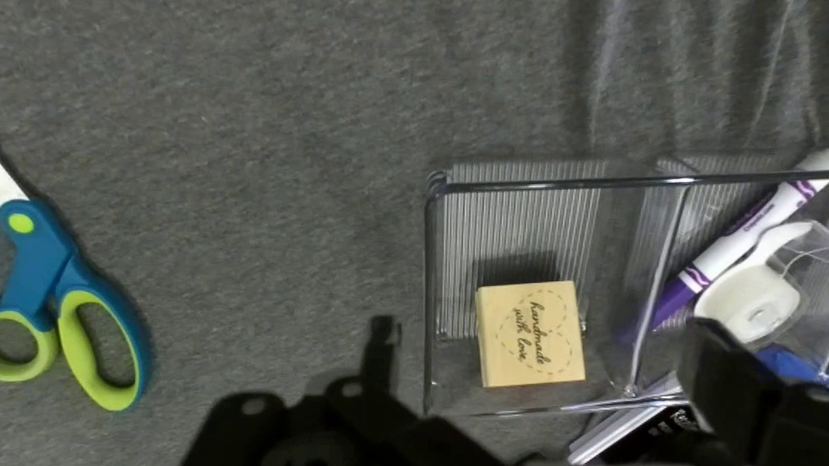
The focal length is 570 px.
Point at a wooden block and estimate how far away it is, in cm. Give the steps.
Position in the image: (531, 334)
Edges: (477, 338), (580, 330)
Size in pixels = √((580 − 477)² + (338 − 330)²) = 103 px
Actual size ≈ 5.5 cm
Depth = focal length × actual size / size in pixels = 570 × 5.5 / 103 = 30.4 cm
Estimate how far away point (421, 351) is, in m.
0.331
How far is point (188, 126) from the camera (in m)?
0.251
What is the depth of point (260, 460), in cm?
9.9
